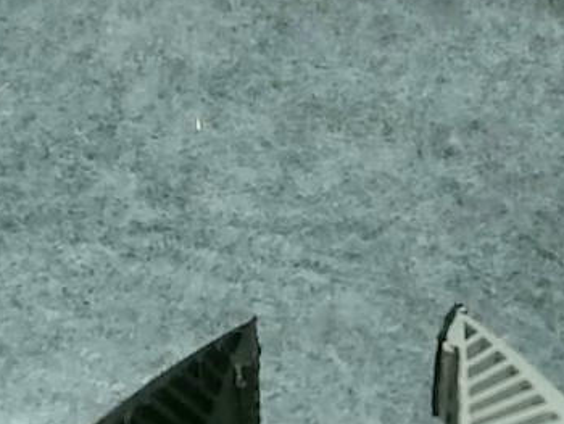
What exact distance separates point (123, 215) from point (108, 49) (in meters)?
0.036

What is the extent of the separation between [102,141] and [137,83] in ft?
0.048

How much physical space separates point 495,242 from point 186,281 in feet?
0.219

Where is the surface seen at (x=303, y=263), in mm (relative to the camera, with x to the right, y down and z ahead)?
(5, 11, 154)

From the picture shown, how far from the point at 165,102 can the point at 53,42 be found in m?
0.027

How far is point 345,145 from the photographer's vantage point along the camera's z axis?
0.157 meters

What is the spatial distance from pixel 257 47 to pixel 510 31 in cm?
5.5

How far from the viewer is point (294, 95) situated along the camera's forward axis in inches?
6.22

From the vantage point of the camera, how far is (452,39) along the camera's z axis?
15.9 cm

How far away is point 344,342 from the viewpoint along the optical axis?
0.502 ft

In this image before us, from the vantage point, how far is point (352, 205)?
15.6cm

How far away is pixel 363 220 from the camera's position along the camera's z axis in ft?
0.510

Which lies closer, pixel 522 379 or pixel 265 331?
pixel 522 379

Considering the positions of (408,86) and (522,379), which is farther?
(408,86)

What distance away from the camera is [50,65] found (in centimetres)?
15.9

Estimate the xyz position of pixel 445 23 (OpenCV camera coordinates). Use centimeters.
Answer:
(3.6, -4.1, 16.0)

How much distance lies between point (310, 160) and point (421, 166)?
0.079ft

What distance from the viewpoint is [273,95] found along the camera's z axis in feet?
0.518

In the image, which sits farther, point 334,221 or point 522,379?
point 334,221

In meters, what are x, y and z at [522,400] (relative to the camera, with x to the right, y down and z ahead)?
(0.032, 0.025, 0.096)

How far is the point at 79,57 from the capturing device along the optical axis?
15.9 centimetres
